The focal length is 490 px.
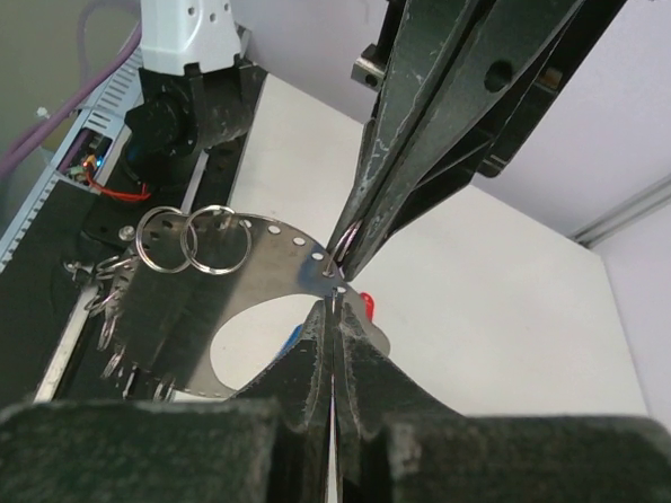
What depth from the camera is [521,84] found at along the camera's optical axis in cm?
16.9

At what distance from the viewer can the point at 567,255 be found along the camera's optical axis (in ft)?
2.799

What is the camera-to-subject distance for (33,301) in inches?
14.57

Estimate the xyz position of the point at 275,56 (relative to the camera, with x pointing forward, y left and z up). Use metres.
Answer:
(0.715, 0.088, 0.285)

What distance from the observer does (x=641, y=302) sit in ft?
2.701

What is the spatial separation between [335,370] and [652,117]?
84.8 centimetres

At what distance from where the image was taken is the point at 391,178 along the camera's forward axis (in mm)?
161

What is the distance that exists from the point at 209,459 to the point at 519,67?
147 mm

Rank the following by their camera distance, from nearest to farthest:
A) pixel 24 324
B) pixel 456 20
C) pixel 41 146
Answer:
pixel 456 20, pixel 24 324, pixel 41 146

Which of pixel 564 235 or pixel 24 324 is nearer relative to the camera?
pixel 24 324

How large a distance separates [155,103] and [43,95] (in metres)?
0.167

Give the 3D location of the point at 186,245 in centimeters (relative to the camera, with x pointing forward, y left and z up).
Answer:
(16.4, 5.0, 0.2)

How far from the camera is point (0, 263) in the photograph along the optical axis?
1.221 feet

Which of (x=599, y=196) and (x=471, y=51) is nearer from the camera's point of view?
(x=471, y=51)

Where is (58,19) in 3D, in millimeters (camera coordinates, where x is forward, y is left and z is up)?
(521, 299, 249)

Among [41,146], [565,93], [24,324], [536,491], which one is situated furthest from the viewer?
[565,93]

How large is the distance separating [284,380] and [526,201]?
90.2cm

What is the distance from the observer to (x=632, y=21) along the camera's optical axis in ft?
2.088

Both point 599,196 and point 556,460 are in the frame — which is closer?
point 556,460

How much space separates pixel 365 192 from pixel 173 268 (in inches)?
2.81

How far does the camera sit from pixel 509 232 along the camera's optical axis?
0.789 meters

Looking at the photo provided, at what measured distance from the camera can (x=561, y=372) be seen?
680 millimetres

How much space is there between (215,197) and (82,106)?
0.155 metres
